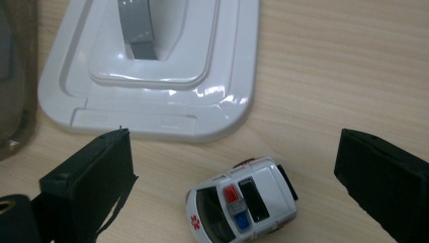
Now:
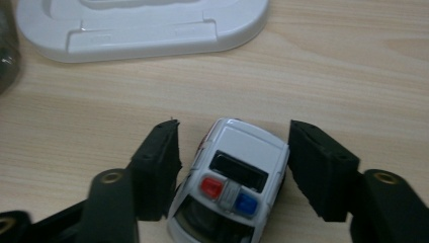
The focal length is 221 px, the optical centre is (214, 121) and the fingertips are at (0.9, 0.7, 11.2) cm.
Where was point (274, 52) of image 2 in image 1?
[247, 150]
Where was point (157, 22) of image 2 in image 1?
[148, 110]
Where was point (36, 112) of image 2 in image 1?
[40, 173]
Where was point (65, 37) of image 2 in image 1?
[71, 113]
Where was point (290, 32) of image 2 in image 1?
[267, 132]
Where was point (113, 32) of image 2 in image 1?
[111, 113]
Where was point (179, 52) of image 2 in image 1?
[163, 137]
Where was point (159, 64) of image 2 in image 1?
[145, 145]
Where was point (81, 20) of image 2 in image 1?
[86, 99]
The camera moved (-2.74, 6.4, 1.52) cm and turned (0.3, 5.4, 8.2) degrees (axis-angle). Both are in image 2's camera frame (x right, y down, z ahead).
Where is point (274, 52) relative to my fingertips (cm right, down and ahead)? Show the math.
Match in image 1: (247, 150)
Lens distortion: small
Without the rotation = (247, 150) rotated by (-0.3, -5.4, -8.2) degrees = (230, 147)
Disparity in y = 147 - 52 = 95 px
Pixels from centre = 147 - 121 = 26 px
Depth = (focal length · move down - pixels from centre · move ahead) / disparity = (221 · 6.4 - 26 · 1.52) / 95 = (1414.4 - 39.52) / 95 = 1374.88 / 95 = 14.5 cm
Right of the camera = (x - centre x) · depth / focal length = (274 - 214) · 14.5 / 221 = 3.9 cm
Down from the camera = (y - centre y) · depth / focal length = (52 - 121) · 14.5 / 221 = -4.5 cm
Offset = (right, down, depth) - fingertips = (3.9, -4.5, 14.5) - (0.9, 0.7, 11.2) = (3.0, -5.2, 3.3) cm
If I closed now, would that point be between the fingertips? no
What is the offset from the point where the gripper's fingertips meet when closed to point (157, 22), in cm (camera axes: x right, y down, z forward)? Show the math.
Match in image 1: (148, 110)
Lens distortion: small
Without the rotation = (148, 110) rotated by (-0.3, -5.4, -8.2) degrees = (124, 122)
Disparity in y = 122 - 22 = 100 px
Pixels from centre = 122 - 121 = 1 px
Depth = (focal length · move down - pixels from centre · move ahead) / disparity = (221 · 6.4 - 1 · 1.52) / 100 = (1414.4 - 1.52) / 100 = 1412.88 / 100 = 14.1 cm
Right of the camera = (x - centre x) · depth / focal length = (157 - 214) · 14.1 / 221 = -3.6 cm
Down from the camera = (y - centre y) · depth / focal length = (22 - 121) · 14.1 / 221 = -6.3 cm
Offset = (right, down, depth) - fingertips = (-3.6, -6.3, 14.1) - (0.9, 0.7, 11.2) = (-4.5, -7.0, 2.9) cm
If I closed now, would that point be between the fingertips? no
